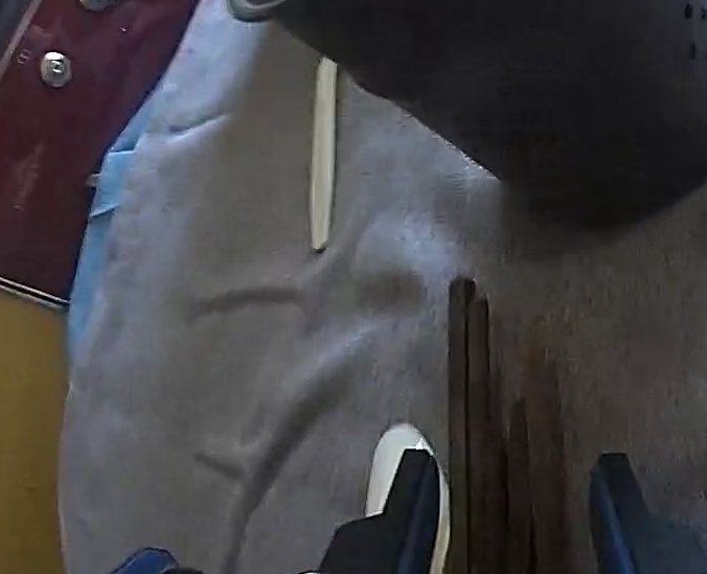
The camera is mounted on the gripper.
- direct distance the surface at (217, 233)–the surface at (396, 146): 5 in.
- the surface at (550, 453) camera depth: 6 in.
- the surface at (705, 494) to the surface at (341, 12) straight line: 5 in.
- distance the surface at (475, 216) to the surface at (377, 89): 3 in.
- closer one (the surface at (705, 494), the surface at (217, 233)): The surface at (705, 494).
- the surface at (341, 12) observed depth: 4 in.
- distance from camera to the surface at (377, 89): 5 in.
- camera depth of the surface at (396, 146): 9 in.
